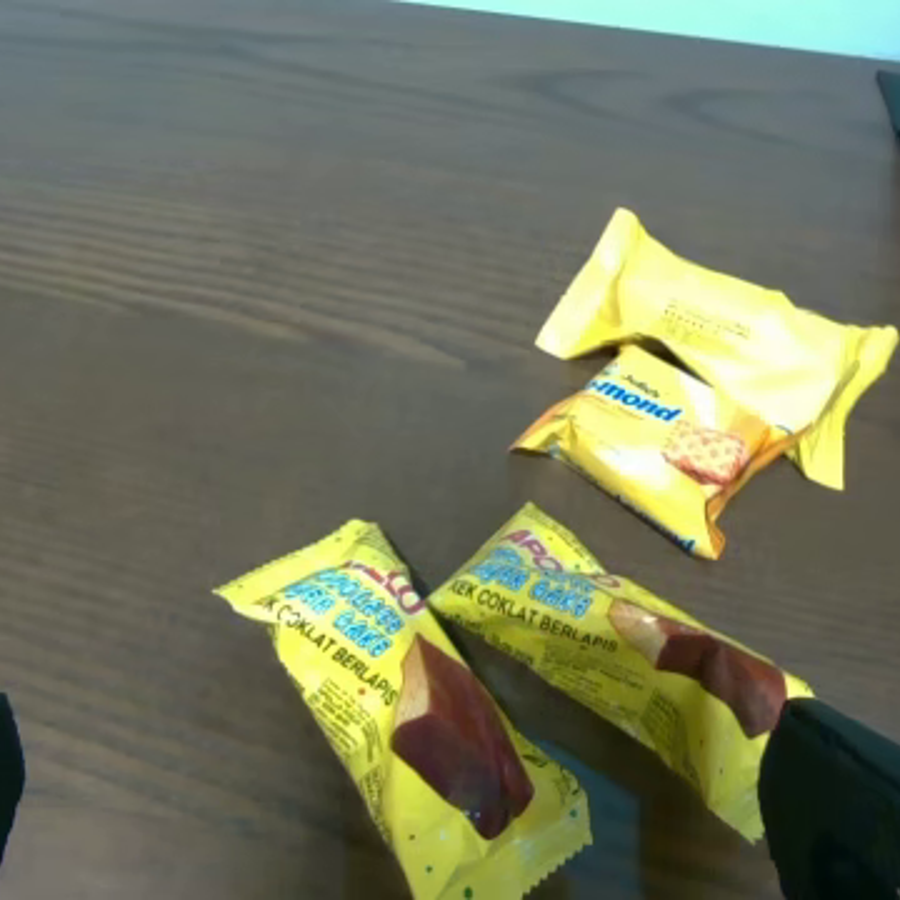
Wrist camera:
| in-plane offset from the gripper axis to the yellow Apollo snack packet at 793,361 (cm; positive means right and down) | 14.1, 2.3 |
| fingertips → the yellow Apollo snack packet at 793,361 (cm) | 24.1 |
